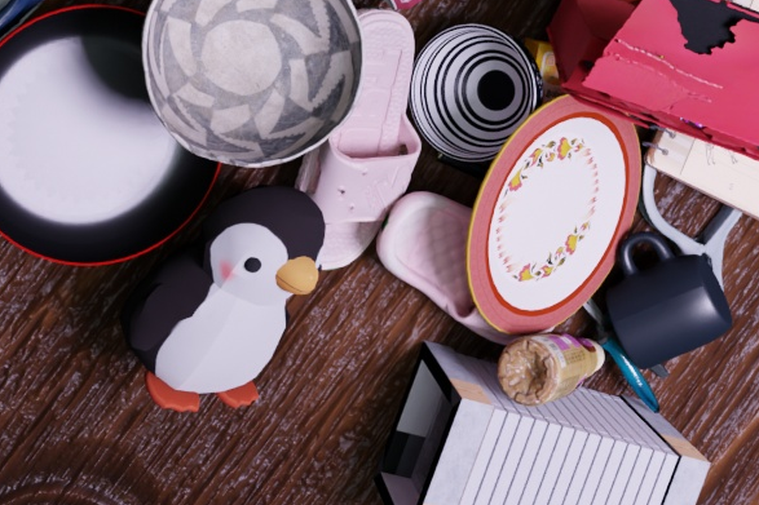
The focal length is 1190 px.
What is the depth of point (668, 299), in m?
1.079
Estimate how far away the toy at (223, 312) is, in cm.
98.6
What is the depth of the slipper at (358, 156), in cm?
102.4
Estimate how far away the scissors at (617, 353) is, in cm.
115.2
